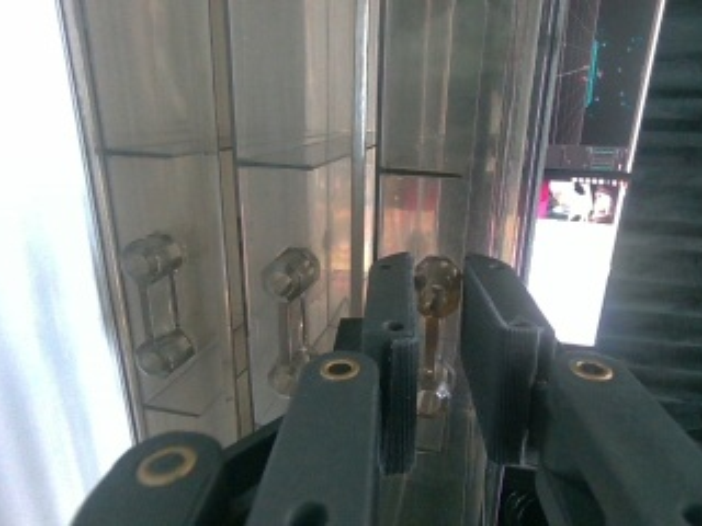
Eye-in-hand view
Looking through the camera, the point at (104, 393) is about 0.13 m away.
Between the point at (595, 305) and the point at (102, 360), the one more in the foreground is the point at (102, 360).
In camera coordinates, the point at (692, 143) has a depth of 1.30 m.
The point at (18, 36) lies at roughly 0.10 m from the camera.
